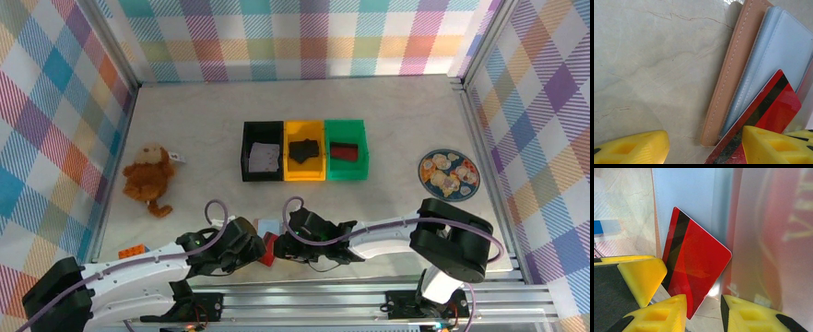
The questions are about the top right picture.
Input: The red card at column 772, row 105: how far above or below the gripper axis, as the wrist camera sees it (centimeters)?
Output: 1.2 up
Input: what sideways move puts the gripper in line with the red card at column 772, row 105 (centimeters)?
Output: 5.3 right
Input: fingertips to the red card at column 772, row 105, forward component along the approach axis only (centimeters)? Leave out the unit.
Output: 1.5
